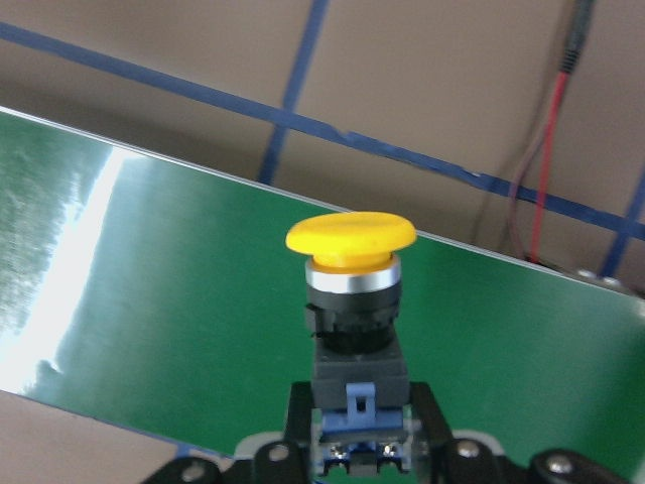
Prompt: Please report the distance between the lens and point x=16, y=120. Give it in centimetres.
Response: It's about 24 centimetres away.

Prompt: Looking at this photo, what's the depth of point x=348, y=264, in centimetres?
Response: 14 centimetres from the camera.

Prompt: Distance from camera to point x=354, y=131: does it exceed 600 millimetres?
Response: No

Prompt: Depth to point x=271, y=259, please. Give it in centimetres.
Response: 25 centimetres, roughly.

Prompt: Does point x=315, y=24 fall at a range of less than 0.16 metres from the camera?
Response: No

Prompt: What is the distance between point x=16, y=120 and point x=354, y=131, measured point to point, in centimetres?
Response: Around 19 centimetres, point to point.

